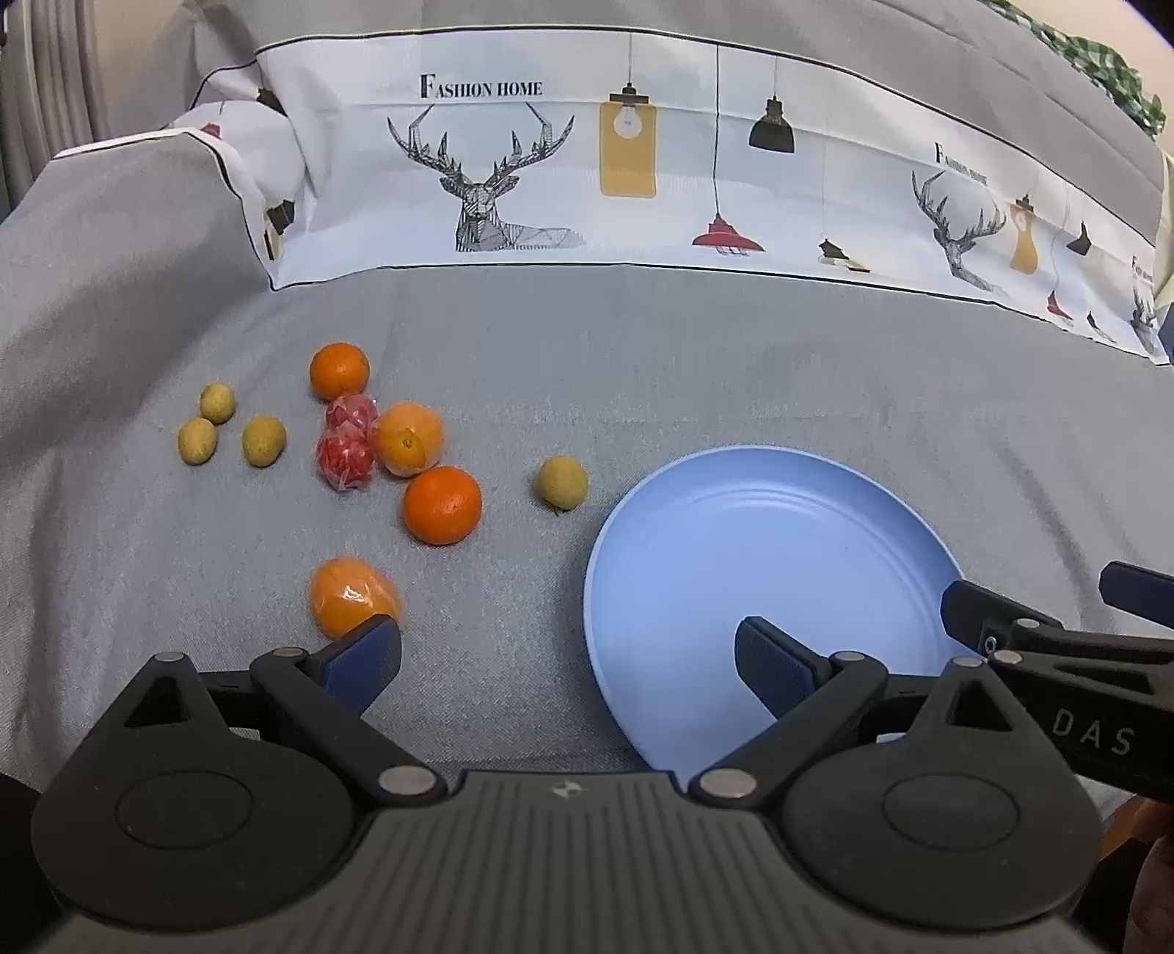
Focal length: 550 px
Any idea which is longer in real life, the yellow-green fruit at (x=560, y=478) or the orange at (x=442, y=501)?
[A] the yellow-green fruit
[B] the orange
B

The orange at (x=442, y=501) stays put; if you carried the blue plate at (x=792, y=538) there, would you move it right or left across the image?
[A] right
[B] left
B

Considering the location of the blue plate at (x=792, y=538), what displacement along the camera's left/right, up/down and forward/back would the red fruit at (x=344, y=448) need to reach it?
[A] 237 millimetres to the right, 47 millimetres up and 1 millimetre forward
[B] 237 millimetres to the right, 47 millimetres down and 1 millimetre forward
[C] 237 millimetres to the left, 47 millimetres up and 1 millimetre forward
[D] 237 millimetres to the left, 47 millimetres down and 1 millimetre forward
B

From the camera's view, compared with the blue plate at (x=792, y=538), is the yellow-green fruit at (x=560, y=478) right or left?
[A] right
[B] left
B

